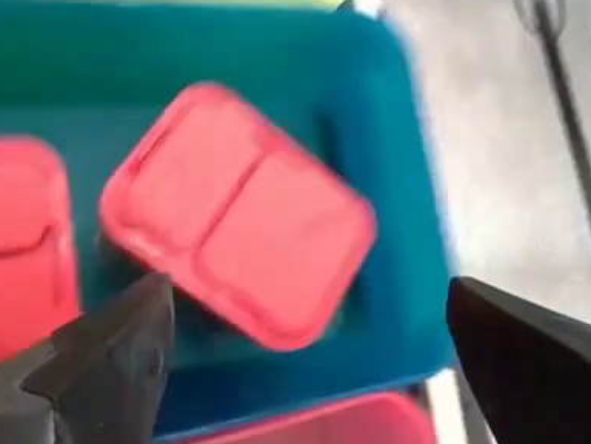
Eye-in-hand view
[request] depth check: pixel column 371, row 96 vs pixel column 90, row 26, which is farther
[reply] pixel column 371, row 96
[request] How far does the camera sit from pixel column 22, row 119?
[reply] 8in
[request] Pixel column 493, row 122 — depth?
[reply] 63in
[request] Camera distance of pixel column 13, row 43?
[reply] 7in
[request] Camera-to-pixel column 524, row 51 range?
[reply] 68in
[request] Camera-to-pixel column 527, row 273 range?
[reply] 59in
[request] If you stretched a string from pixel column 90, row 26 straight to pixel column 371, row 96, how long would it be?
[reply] 4in
